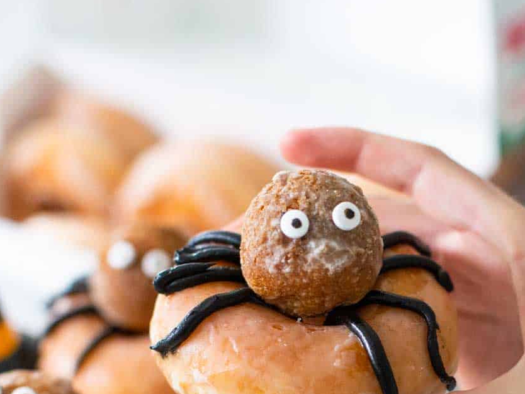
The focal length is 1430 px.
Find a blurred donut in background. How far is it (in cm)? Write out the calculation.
Pixel: (191, 185)
Opposite edges: (114, 199), (276, 169)
Span in pixels = √((276 - 114)² + (199 - 169)²) = 165 px
Actual span ≈ 8.3 cm
Depth = focal length × actual span / span in pixels = 1430 × 8.3 / 165 = 71.9 cm
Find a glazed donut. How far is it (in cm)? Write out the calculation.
Pixel: (300, 324)
Opposite edges: (150, 324), (454, 313)
Span in pixels = √((454 - 150)² + (324 - 313)²) = 304 px
Actual span ≈ 8.0 cm
Depth = focal length × actual span / span in pixels = 1430 × 8.0 / 304 = 37.6 cm
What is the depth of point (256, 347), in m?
0.375
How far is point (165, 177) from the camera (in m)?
0.724
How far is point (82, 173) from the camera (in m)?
0.769
